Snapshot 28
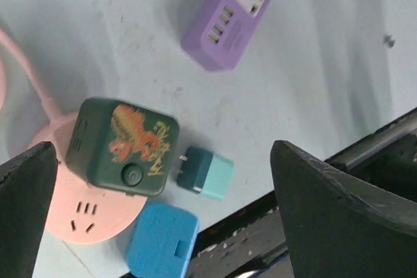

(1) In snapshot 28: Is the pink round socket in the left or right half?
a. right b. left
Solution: b
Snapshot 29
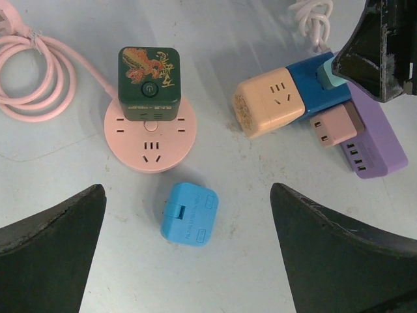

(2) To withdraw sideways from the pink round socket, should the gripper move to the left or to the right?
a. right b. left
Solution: a
